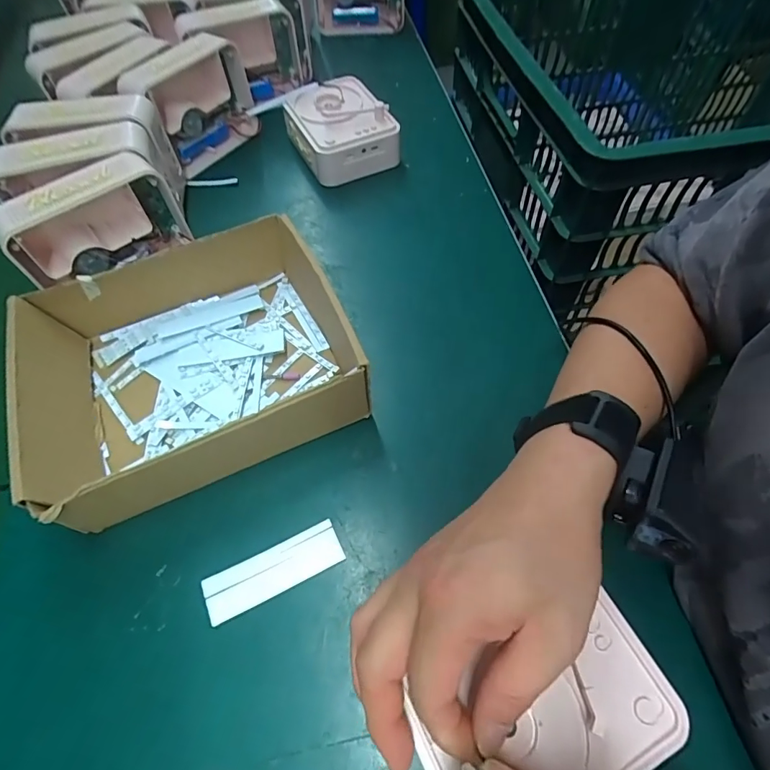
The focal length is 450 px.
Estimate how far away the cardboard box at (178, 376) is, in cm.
34.3
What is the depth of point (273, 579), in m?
0.292
